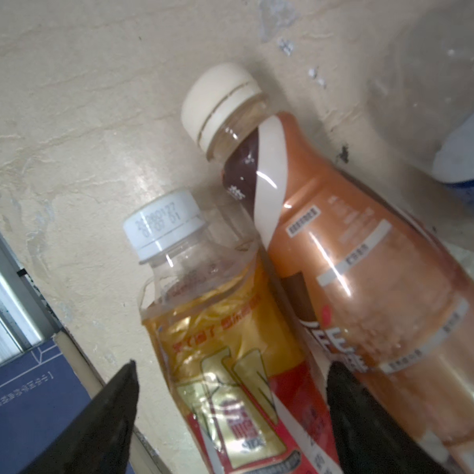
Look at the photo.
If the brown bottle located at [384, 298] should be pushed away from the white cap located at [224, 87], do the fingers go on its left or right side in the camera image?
left

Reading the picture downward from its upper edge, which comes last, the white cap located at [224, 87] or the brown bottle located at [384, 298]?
the brown bottle

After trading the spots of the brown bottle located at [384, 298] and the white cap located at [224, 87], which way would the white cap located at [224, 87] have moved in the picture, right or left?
right

